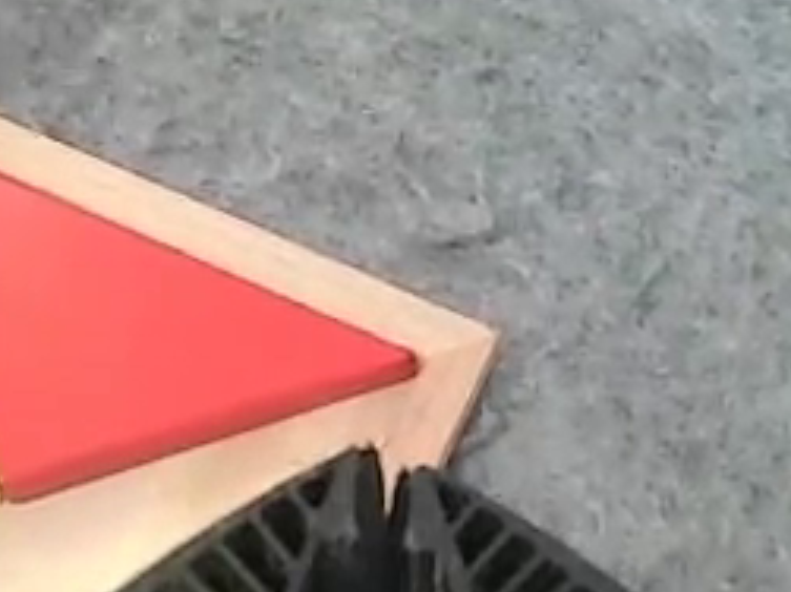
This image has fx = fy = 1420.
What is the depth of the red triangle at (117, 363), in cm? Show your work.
Physical size ≈ 4.4 cm
Edge pixels: (65, 486), (168, 246)
Apparent size = √((168 − 65)² + (486 − 246)²) = 261 px
Depth = focal length × physical size / apparent size = 1420 × 4.4 / 261 = 23.9 cm
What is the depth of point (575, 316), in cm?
25.7
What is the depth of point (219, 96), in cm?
27.1
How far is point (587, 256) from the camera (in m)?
0.263
